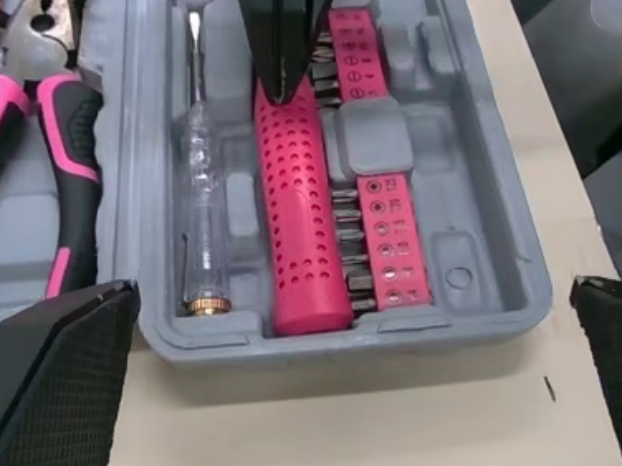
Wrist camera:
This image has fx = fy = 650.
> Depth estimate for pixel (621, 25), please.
around 0.370 metres
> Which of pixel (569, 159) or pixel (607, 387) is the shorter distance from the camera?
pixel (607, 387)
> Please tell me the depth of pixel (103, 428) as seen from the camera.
around 0.085 metres
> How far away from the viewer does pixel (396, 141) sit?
around 0.207 metres
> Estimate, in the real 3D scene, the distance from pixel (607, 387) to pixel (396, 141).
around 0.126 metres
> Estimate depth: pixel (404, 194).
around 0.200 metres
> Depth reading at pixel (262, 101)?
around 0.219 metres
